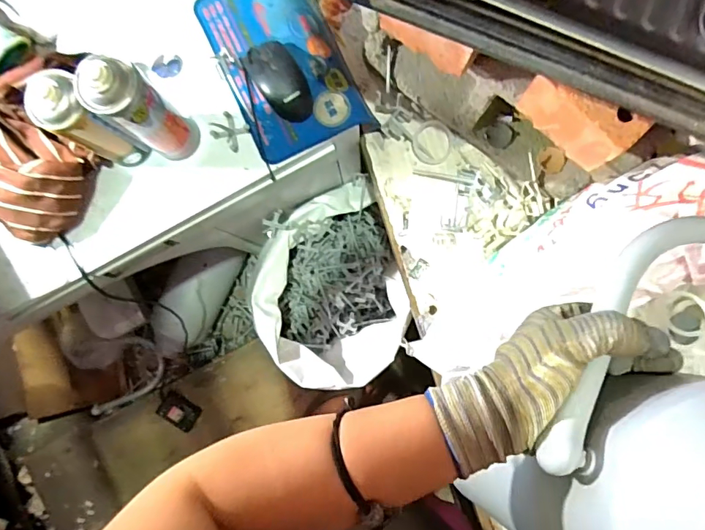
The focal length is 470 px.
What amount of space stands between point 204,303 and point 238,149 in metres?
0.771

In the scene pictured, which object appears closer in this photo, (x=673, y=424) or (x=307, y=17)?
(x=673, y=424)

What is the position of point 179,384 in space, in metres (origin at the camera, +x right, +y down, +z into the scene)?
(-0.506, 0.350, 1.383)

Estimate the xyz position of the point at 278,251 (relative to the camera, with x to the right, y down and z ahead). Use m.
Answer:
(-0.143, -0.026, 0.910)

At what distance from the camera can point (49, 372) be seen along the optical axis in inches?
60.86

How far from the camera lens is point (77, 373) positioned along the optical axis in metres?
1.479

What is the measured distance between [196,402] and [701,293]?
124.4cm

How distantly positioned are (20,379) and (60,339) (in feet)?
0.632

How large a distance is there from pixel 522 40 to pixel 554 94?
67mm

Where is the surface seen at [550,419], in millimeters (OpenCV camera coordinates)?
(118, 93, 283)

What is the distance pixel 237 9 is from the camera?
676 mm

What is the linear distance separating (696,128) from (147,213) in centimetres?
66.4

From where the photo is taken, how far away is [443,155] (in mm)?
732

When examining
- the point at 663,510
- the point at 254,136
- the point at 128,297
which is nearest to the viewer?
the point at 663,510

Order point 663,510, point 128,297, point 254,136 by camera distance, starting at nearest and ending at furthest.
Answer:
1. point 663,510
2. point 254,136
3. point 128,297

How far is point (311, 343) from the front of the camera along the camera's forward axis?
40.77 inches

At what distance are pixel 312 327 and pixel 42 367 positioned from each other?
1.060 metres

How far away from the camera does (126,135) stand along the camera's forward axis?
1.913 feet

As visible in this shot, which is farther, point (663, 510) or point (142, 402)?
point (142, 402)

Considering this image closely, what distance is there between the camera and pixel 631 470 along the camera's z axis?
260mm

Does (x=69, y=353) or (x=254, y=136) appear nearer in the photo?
(x=254, y=136)

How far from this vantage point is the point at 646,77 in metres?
0.421

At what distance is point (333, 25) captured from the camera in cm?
74.2
